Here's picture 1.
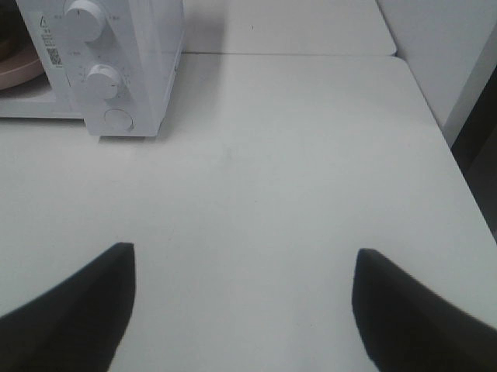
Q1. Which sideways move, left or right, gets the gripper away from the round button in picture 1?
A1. right

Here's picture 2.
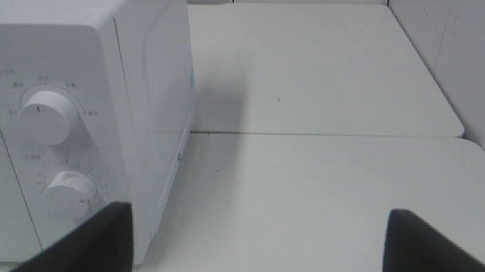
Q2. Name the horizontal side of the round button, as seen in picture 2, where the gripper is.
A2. right

